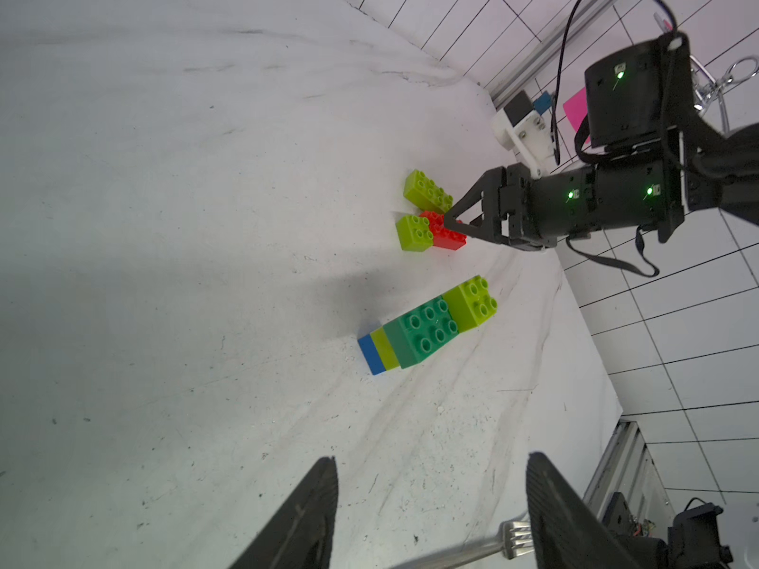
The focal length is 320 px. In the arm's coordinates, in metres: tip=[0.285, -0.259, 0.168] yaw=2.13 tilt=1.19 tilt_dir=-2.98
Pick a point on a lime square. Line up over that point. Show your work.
Lime square: at (427, 330)
Going straight down, the gripper lands at: (250, 482)
Gap right in the image: about 0.074 m
Gap up in the image: about 0.088 m
Image right, in the arm's axes = (cos(yaw), sin(yaw)) = (cos(2.13), sin(2.13)) = (-0.531, 0.848)
Image up, in the arm's axes = (-sin(yaw), cos(yaw)) = (-0.848, -0.531)
Move = gap right * image right + gap up * image up = 0.074 * (-0.531, 0.848) + 0.088 * (-0.848, -0.531) = (-0.114, 0.016) m
Target = tip + move = (0.285, -0.259) + (-0.114, 0.016) = (0.171, -0.243) m
Distance to move = sqrt((-0.114)^2 + 0.016^2) = 0.115 m
Lined up before the move (within 0.02 m)? 0.115 >= 0.02, so no
